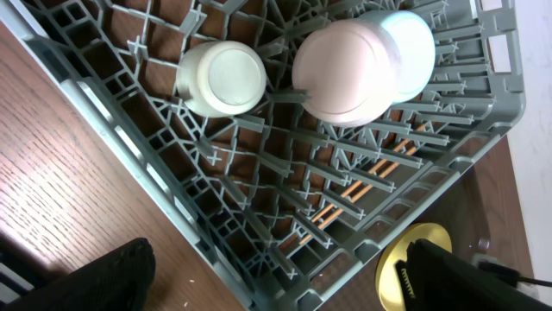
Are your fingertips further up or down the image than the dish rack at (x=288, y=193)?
down
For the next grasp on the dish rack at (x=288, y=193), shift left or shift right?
right
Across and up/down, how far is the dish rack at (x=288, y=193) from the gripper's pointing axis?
right 0.6 inches, down 5.1 inches
